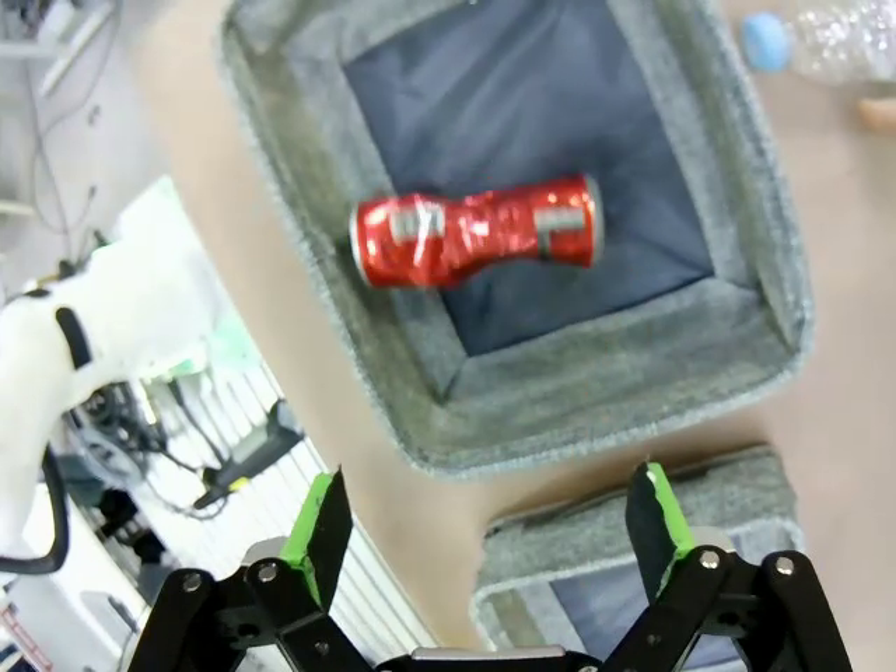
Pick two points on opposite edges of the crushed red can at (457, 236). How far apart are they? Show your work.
Physical size ≈ 12.8 cm
Edges: (351, 248), (602, 221)
Apparent size = √((602 - 351)² + (248 - 221)²) = 252 px
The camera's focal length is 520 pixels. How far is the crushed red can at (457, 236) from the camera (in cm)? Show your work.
Depth = focal length · physical size / apparent size = 520 · 12.8 / 252 = 26.4 cm
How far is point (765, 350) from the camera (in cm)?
22.7
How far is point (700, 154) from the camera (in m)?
0.247
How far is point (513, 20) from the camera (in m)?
0.251
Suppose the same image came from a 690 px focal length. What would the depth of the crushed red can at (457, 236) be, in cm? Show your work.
Depth = focal length · physical size / apparent size = 690 · 12.8 / 252 = 35.0 cm
